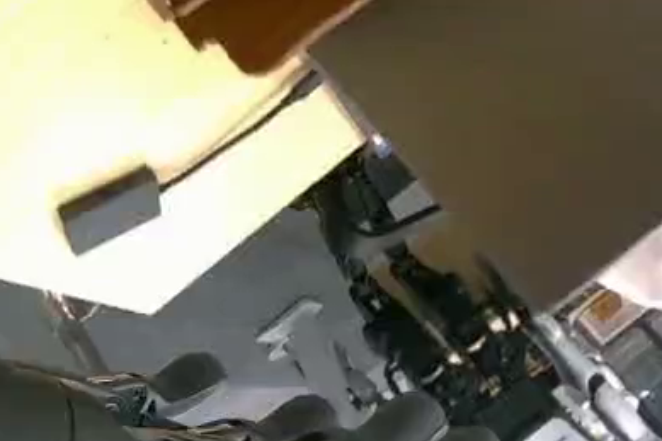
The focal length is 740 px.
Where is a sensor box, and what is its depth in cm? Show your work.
Pixel: (109, 206)
Edge pixels: (65, 232), (160, 186)
Apparent size = sqrt((160 - 65)**2 + (232 - 186)**2) = 106 px
Actual size ~ 7.1 cm
Distance from the camera = focal length * actual size / apparent size = 740 * 7.1 / 106 = 49.6 cm
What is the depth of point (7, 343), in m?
1.488
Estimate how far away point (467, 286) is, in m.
2.222
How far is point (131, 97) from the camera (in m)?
0.463
